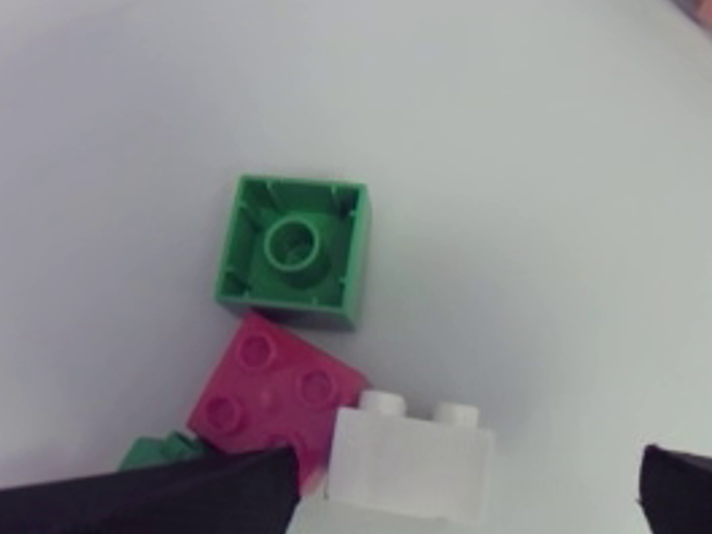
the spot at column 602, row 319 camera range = 15.0cm
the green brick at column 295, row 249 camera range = 15.3cm
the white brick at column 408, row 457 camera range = 11.6cm
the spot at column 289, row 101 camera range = 18.0cm
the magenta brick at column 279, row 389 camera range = 13.5cm
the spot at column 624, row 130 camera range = 16.6cm
